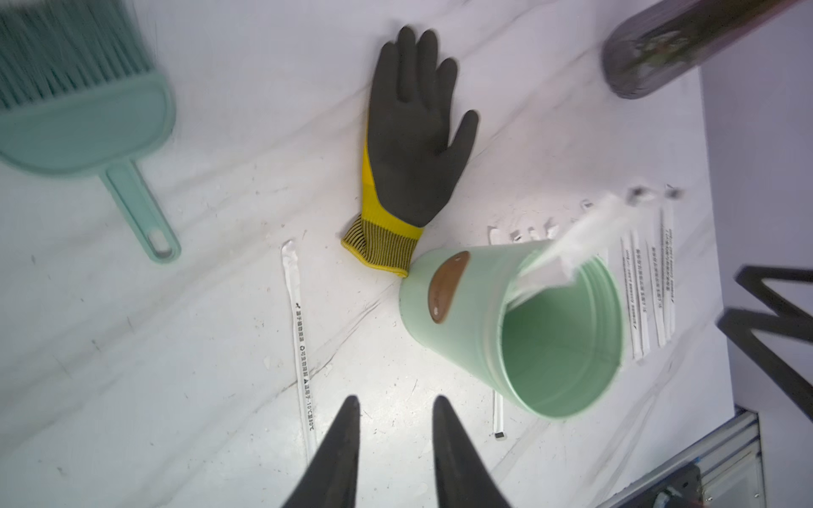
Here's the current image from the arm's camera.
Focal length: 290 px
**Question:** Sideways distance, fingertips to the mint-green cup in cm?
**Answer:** right 12.1 centimeters

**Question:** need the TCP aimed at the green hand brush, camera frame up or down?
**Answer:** up

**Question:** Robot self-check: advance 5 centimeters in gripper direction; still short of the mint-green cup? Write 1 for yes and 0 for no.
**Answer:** 1

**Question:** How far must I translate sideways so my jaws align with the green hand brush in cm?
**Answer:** left 23.3 centimeters

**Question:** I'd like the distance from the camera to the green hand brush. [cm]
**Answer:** 21.2 centimeters

